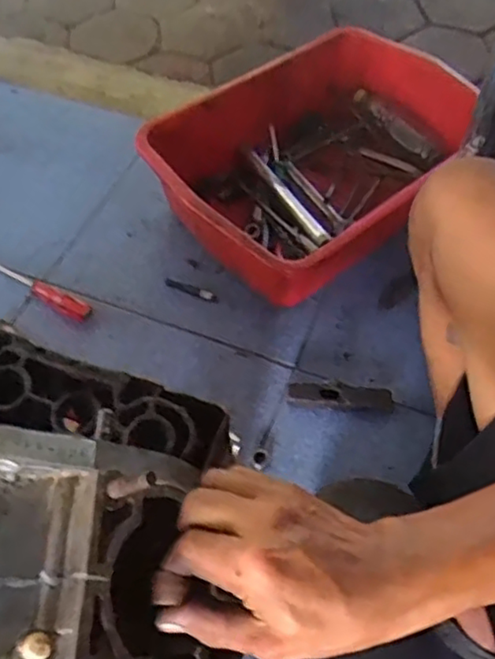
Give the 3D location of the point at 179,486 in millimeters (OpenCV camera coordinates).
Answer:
(-40, 92, 377)

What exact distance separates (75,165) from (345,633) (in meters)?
0.930

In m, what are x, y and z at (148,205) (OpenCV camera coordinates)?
(-0.159, -0.200, 1.006)

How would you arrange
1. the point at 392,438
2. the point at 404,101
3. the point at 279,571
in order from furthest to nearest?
the point at 404,101 → the point at 392,438 → the point at 279,571

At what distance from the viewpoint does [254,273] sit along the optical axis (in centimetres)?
84.4

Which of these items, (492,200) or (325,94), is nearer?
(492,200)

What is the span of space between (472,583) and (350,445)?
48.9 centimetres

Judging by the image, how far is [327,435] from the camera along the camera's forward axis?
2.659 feet

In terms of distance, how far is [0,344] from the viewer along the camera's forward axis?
56.0 cm

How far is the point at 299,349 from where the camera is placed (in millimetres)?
877

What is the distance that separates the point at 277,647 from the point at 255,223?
73.3cm

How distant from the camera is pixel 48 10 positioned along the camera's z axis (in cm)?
146.1

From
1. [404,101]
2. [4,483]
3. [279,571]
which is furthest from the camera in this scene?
[404,101]

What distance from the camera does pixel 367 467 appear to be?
0.799m

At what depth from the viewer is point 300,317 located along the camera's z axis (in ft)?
3.004

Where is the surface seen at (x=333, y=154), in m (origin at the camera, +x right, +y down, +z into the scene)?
(0.147, -0.298, 1.058)

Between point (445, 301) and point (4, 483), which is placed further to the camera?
point (445, 301)

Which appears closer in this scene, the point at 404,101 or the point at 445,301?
the point at 445,301

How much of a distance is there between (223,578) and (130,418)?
9.61 inches

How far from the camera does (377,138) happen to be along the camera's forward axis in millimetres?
1068

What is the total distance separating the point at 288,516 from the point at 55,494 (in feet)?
0.406

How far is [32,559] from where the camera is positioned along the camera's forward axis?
12.97 inches

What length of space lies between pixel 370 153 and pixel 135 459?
2.751ft
